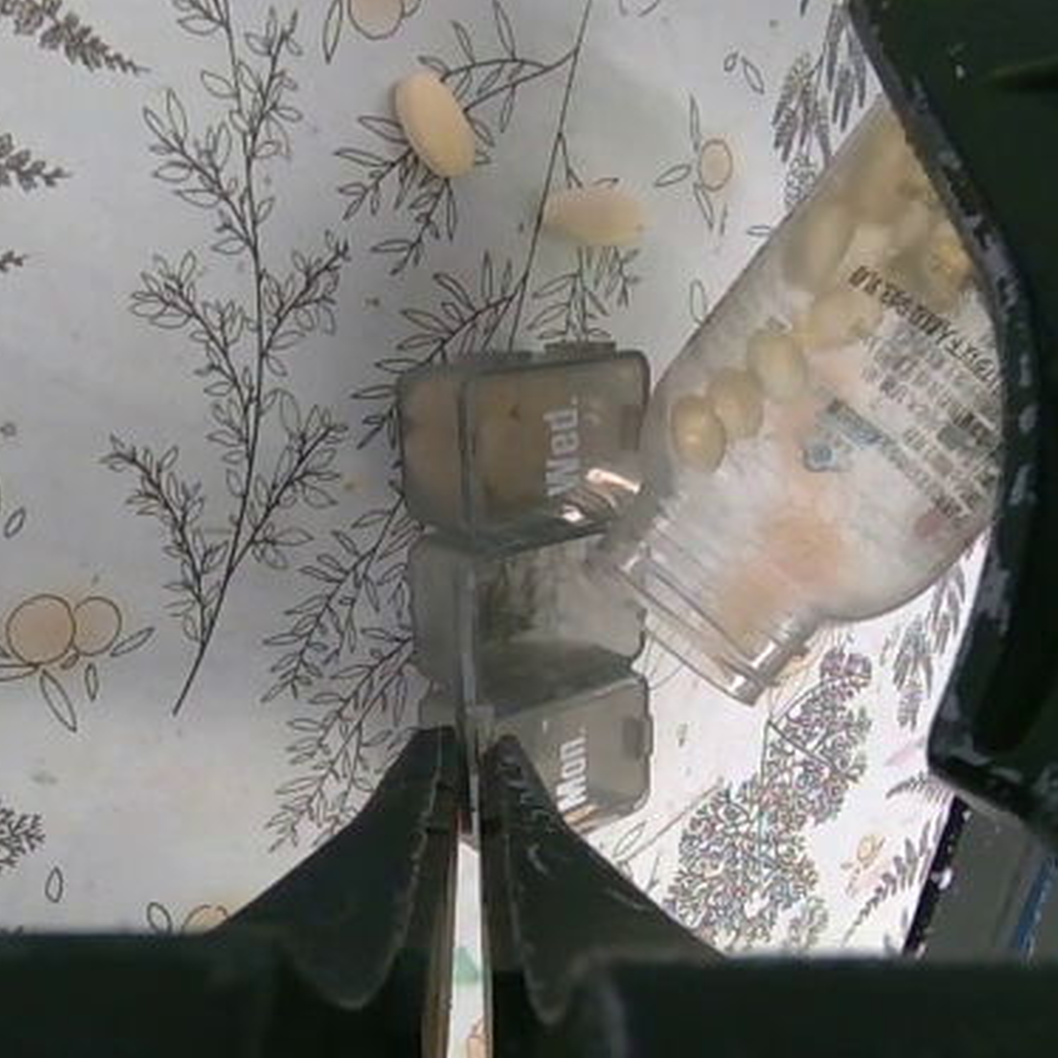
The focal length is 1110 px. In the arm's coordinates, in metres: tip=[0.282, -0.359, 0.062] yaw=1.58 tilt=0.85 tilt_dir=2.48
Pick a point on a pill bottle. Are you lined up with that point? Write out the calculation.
Pill bottle: at (824, 439)
Where the gripper would land if lowered straight down: (304, 677)
Offset right in the picture: about 0.042 m
Offset up in the picture: about 0.044 m
Picture right, in the arm's axes = (cos(yaw), sin(yaw)) = (cos(1.58), sin(1.58)) = (-0.009, 1.000)
Picture up, in the arm's axes = (-sin(yaw), cos(yaw)) = (-1.000, -0.009)
Move = offset right * picture right + offset up * picture up = 0.042 * (-0.009, 1.000) + 0.044 * (-1.000, -0.009) = (-0.044, 0.042) m
New position = tip + move = (0.282, -0.359) + (-0.044, 0.042) = (0.238, -0.317) m
Length of the move = sqrt((-0.044)^2 + 0.042^2) = 0.061 m
Lined up (within 0.02 m)? 0.061 >= 0.02, so no
